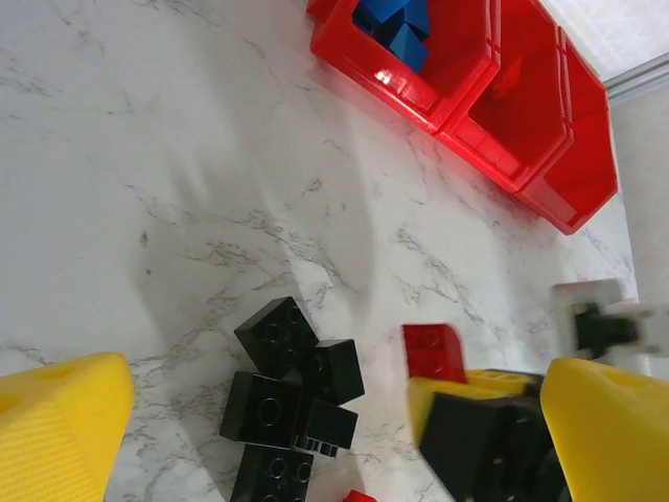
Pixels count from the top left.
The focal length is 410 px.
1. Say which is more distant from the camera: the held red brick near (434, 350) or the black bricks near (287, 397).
The held red brick
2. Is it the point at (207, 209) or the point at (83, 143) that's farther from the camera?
The point at (207, 209)
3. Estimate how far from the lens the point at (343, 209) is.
287 mm
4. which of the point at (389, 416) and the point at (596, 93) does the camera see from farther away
The point at (596, 93)
